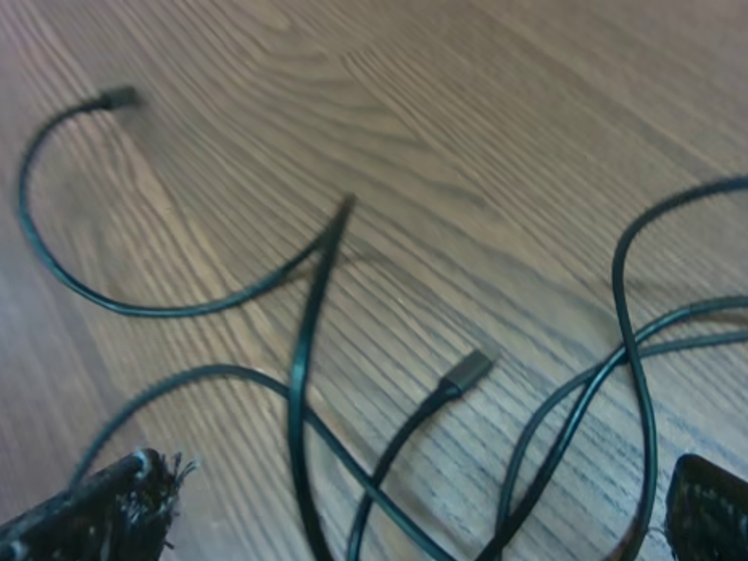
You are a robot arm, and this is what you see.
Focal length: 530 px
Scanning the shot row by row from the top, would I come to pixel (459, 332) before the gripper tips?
Yes.

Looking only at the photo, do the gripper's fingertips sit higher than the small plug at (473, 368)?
No.

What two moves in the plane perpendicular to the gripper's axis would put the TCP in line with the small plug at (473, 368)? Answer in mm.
The gripper should go 19 millimetres to the right and 52 millimetres down.

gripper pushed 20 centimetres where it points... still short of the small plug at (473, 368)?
no

